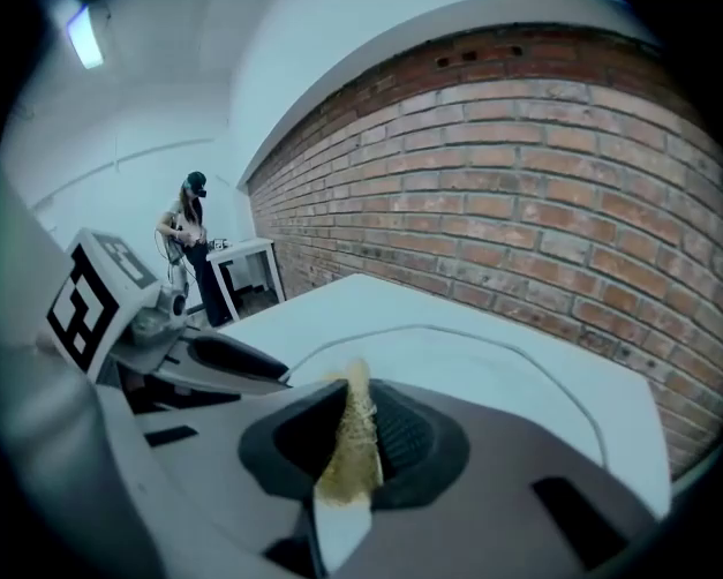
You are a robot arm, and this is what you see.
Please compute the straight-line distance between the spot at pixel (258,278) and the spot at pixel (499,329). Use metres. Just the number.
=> 2.441
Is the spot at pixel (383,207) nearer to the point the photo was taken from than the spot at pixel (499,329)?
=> no
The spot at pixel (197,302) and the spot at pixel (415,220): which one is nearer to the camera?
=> spot at pixel (415,220)
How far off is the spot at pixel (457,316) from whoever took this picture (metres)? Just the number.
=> 0.325
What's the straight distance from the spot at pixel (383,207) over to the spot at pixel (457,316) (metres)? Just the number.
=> 0.414
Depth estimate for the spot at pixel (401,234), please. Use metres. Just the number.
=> 0.534
